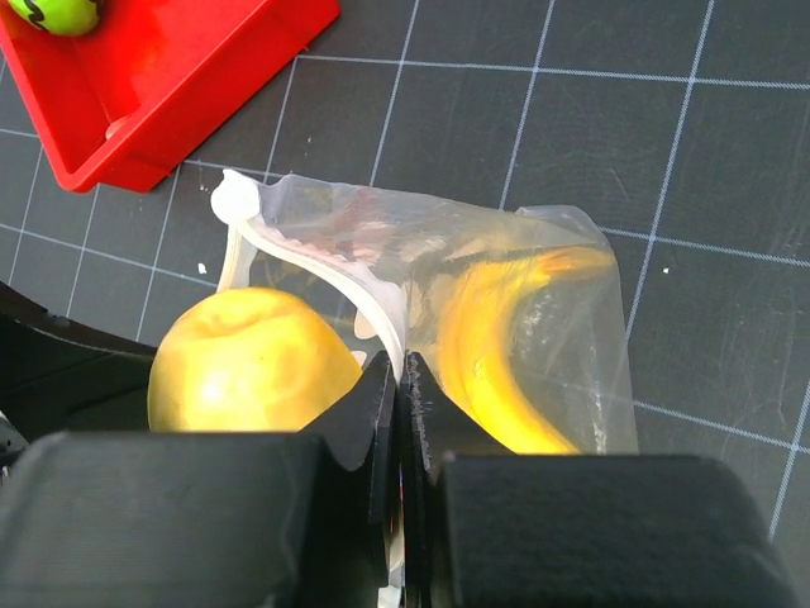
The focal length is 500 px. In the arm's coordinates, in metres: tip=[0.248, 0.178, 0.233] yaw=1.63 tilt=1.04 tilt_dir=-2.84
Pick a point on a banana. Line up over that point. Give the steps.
Banana: pixel (485, 322)
Going straight down, the gripper lands at: (511, 364)
Offset right in the picture ≈ -0.014 m
Offset up in the picture ≈ 0.027 m
Picture right, in the arm's axes = (cos(yaw), sin(yaw)) = (cos(1.63), sin(1.63)) = (-0.059, 0.998)
Picture up, in the arm's axes = (-sin(yaw), cos(yaw)) = (-0.998, -0.059)
Move = offset right * picture right + offset up * picture up = -0.014 * (-0.059, 0.998) + 0.027 * (-0.998, -0.059) = (-0.026, -0.016) m
Goal = tip + move = (0.248, 0.178) + (-0.026, -0.016) = (0.222, 0.162) m
Distance to move = sqrt((-0.026)^2 + (-0.016)^2) = 0.031 m
Lined up before moving (within 0.02 m)? 0.031 >= 0.02, so no
